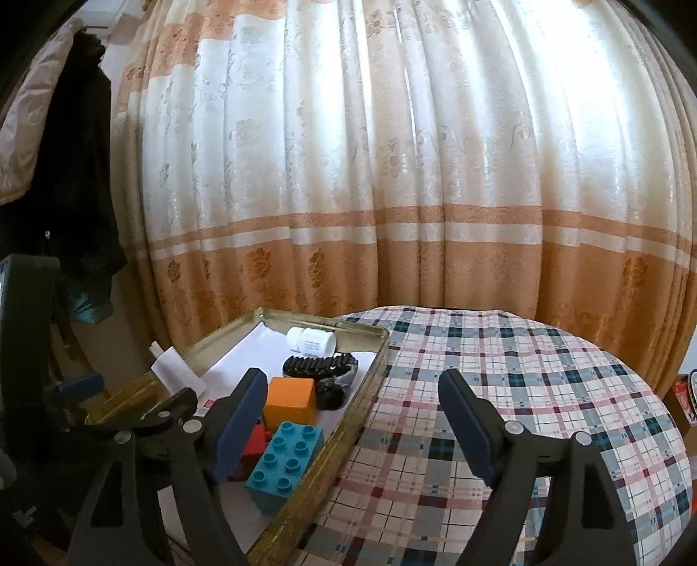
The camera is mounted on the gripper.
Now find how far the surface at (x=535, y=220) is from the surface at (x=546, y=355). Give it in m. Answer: Approx. 0.221 m
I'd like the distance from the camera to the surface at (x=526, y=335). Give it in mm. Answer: Approx. 328 mm
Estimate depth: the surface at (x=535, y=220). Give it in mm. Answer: Approx. 352 mm
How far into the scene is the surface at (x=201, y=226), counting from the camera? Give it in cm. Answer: Approx. 64.9 cm
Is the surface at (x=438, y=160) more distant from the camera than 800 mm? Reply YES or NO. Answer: NO
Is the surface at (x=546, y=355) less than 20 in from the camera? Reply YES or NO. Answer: YES
